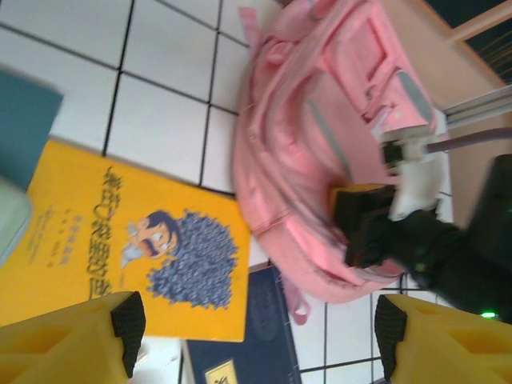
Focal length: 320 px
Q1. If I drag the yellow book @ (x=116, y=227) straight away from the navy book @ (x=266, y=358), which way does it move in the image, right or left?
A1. left

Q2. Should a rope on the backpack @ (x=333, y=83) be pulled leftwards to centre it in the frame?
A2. yes

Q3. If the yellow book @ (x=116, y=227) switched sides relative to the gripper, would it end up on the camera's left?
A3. no

